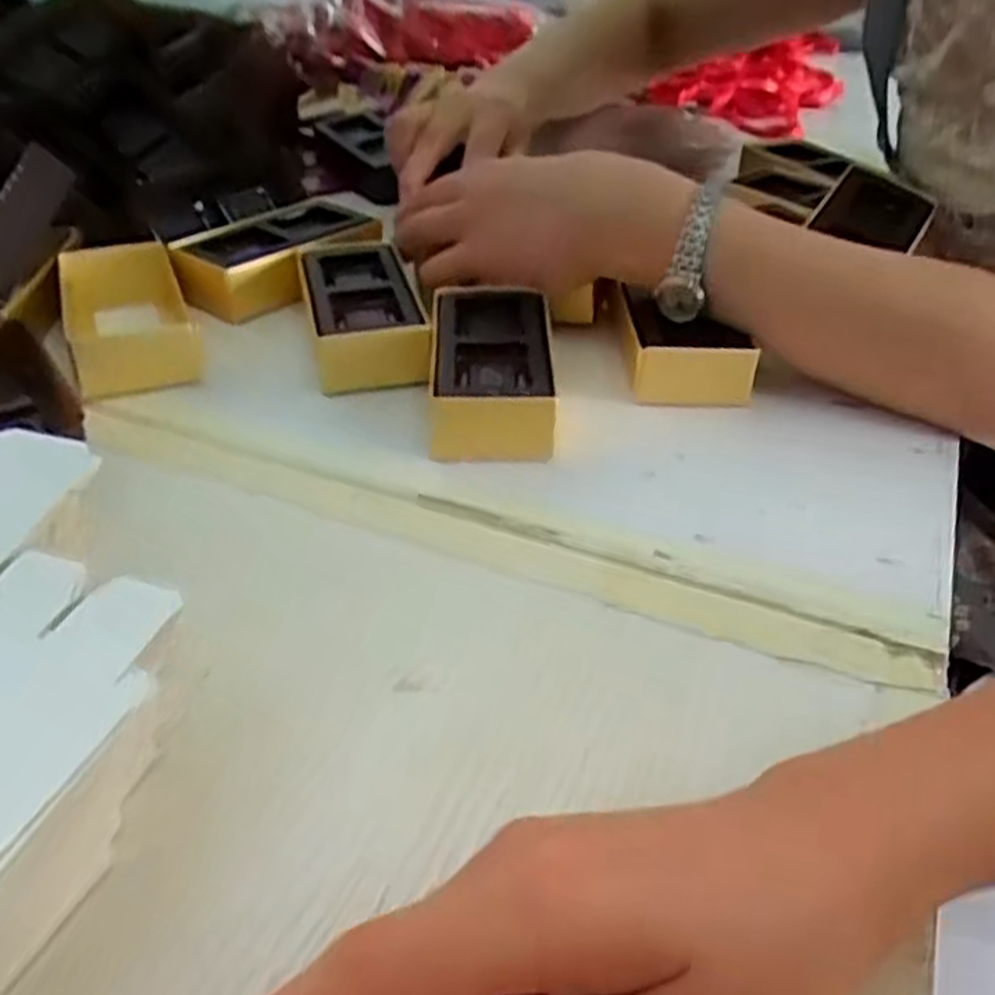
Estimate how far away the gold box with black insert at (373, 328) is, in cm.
47.3
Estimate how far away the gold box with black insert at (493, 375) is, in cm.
42.7
